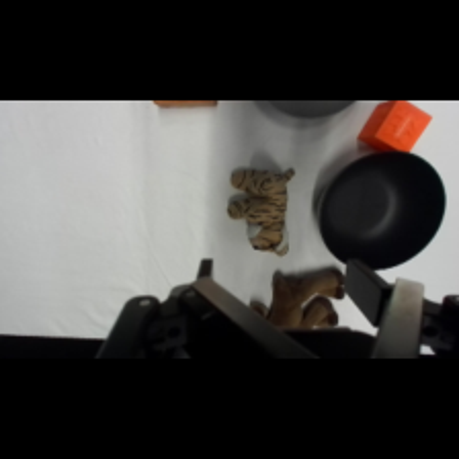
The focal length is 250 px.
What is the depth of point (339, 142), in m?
0.40
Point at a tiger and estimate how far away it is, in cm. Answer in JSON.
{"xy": [261, 207], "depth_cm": 38.1}
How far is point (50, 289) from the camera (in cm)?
48.3
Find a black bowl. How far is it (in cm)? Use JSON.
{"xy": [382, 212], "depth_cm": 42.6}
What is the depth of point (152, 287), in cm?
47.8
